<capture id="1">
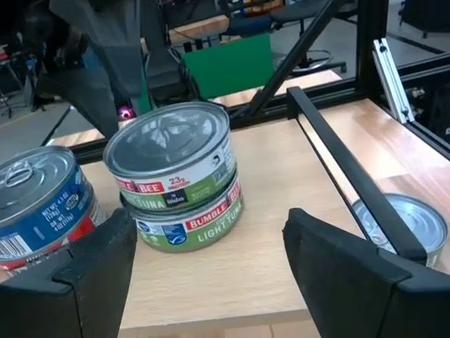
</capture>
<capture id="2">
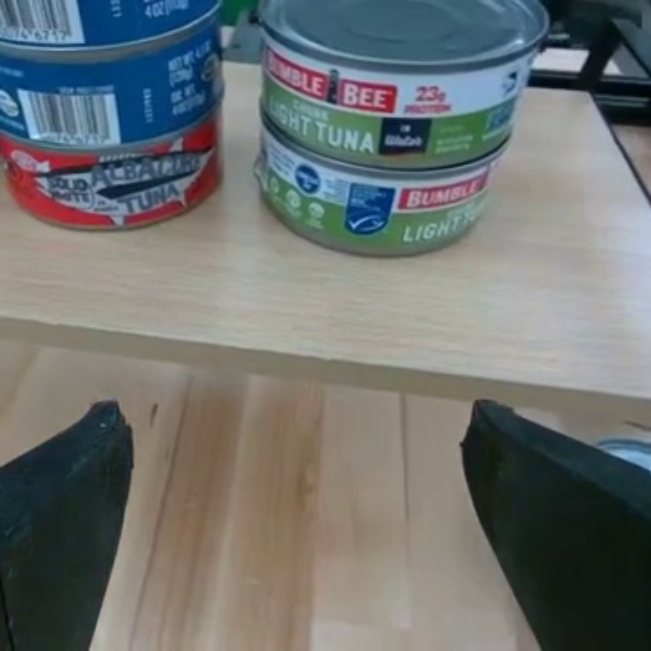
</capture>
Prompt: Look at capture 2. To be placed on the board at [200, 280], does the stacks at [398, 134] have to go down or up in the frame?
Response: down

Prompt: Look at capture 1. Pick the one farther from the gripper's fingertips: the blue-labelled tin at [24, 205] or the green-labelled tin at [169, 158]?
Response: the blue-labelled tin

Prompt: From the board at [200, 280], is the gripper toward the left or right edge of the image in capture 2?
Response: right

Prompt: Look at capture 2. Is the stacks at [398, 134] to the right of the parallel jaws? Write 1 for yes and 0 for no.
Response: 1

